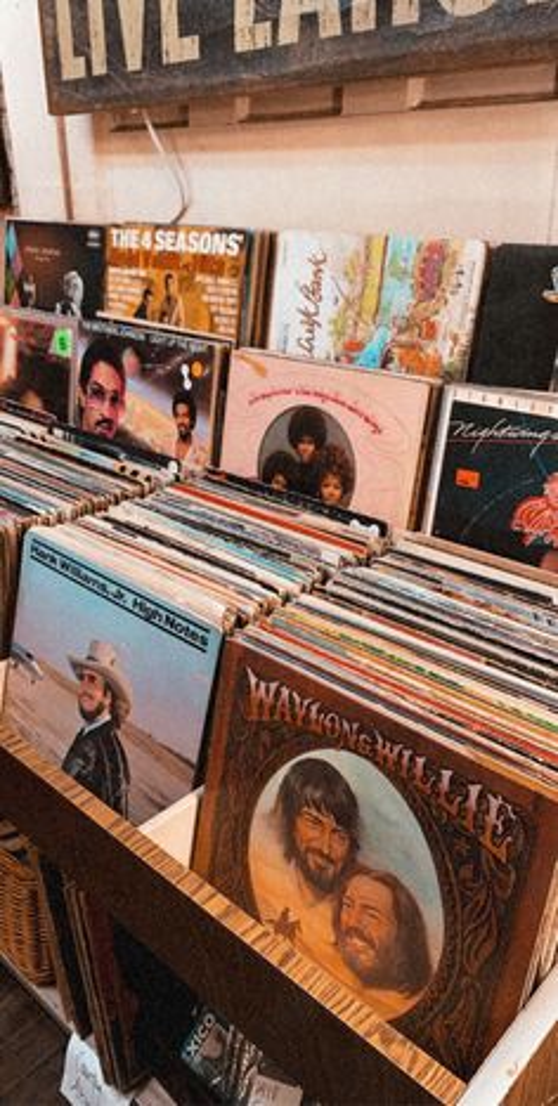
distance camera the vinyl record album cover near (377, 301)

146.6 centimeters

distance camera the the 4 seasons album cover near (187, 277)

166.3 centimeters

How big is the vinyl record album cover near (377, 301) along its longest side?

29.6 centimeters

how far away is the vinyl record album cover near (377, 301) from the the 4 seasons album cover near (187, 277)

36.0 centimeters

